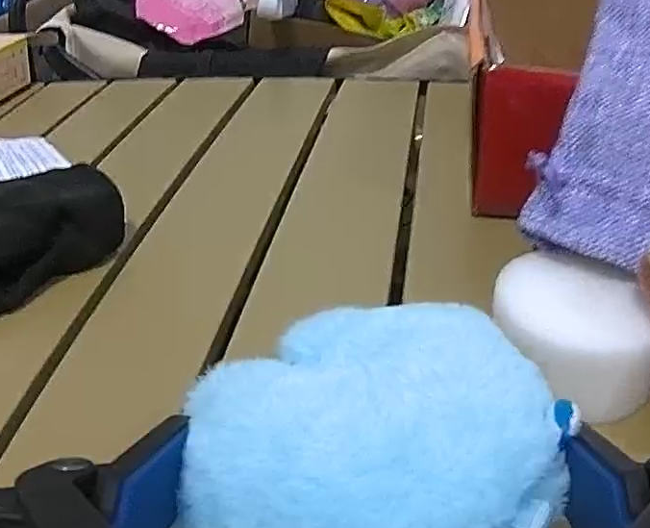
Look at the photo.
### Give the depth of the spot at pixel x=612, y=343 relative to the camera.
199 millimeters

### Please compute the straight-line distance between the spot at pixel x=503, y=505 and the spot at pixel x=359, y=402.
32 millimeters

### Give me the depth of the spot at pixel x=359, y=402.
131 millimeters

### Would you say the spot at pixel x=644, y=257 or the spot at pixel x=250, y=272 is farther from the camera?
the spot at pixel x=250, y=272

### checking depth order, the spot at pixel x=412, y=329 or the spot at pixel x=503, y=505 nearer the camera?
the spot at pixel x=503, y=505

### Can you estimate how far the spot at pixel x=250, y=272 is from the spot at pixel x=644, y=257?
163 millimeters

### Find the depth of the spot at pixel x=490, y=6.
485 millimeters

